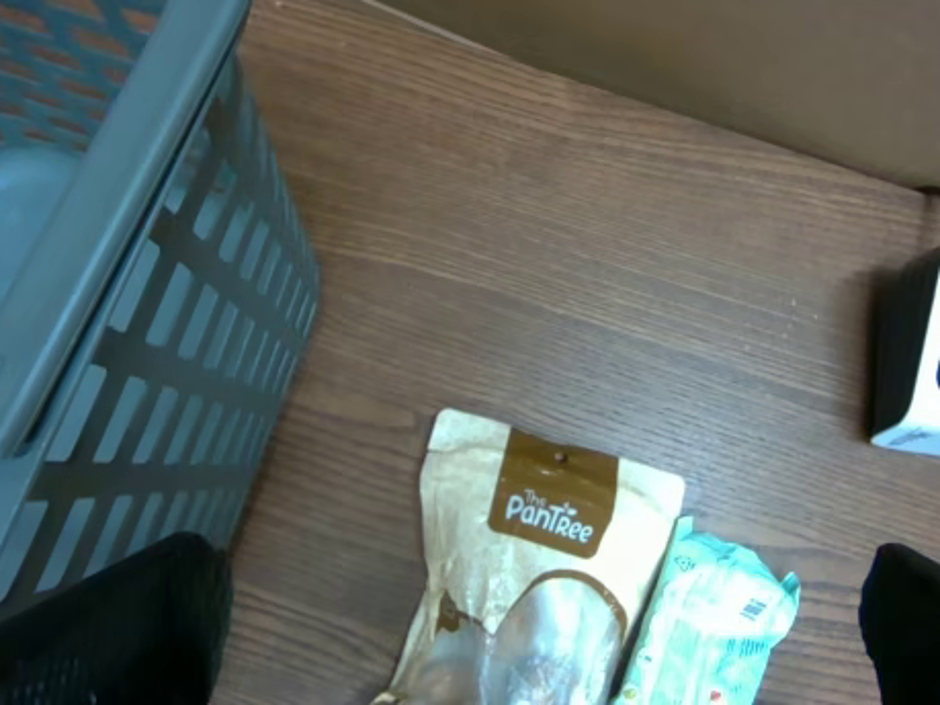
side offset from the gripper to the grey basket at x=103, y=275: Left 4 inches
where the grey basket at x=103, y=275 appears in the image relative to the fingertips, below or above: Above
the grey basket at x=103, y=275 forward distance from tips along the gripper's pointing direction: 3 inches
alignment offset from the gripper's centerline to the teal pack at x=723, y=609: Right 4 inches, down 9 inches
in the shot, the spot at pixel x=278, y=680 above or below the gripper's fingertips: Below
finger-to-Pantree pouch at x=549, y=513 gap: 11 inches
